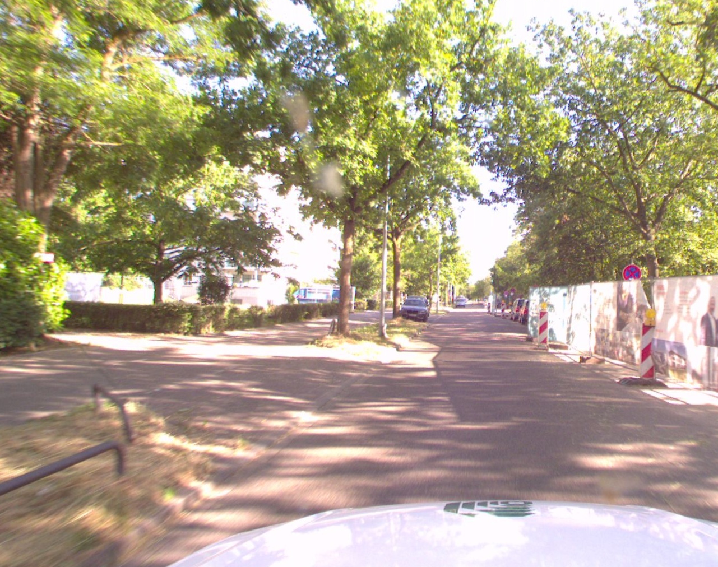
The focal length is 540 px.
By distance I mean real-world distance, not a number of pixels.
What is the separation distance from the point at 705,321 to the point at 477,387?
3834 millimetres

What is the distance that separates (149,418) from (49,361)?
559 centimetres

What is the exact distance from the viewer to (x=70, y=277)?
46.7ft

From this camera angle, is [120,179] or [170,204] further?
[170,204]

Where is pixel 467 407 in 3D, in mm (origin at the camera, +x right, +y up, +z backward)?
(1573, -1731, -7503)

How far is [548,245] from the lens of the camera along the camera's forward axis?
103ft

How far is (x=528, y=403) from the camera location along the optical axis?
7553mm

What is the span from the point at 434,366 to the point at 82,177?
34.7 ft

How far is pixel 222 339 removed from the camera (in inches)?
687

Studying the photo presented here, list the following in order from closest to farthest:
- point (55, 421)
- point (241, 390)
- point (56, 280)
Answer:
point (55, 421)
point (241, 390)
point (56, 280)

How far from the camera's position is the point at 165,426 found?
641 centimetres

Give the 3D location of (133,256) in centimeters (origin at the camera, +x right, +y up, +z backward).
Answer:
(-836, 100, -2384)

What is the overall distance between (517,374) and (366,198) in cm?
950

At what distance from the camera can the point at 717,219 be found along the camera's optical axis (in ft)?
66.7

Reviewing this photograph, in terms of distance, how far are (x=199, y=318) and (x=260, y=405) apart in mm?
11441

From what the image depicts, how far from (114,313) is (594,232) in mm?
23792

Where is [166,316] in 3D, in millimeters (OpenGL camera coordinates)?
(-5508, -1014, -18203)

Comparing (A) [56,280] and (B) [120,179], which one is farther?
(B) [120,179]

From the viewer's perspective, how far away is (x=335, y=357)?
13.3 metres

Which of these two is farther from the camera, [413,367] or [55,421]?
[413,367]

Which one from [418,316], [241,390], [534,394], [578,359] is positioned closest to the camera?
[534,394]

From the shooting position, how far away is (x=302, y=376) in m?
10.4

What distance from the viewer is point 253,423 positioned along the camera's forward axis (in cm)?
697
